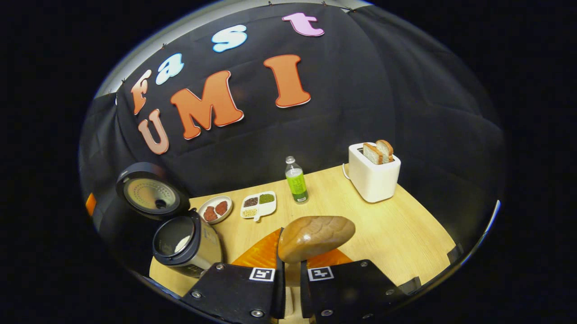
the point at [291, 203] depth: 56.6 cm.
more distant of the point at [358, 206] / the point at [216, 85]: The point at [216, 85].
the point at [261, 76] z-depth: 54.1 cm.
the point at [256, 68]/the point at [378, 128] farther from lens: The point at [378, 128].
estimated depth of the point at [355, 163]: 50.3 cm.
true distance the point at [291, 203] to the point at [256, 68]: 70.5 cm.
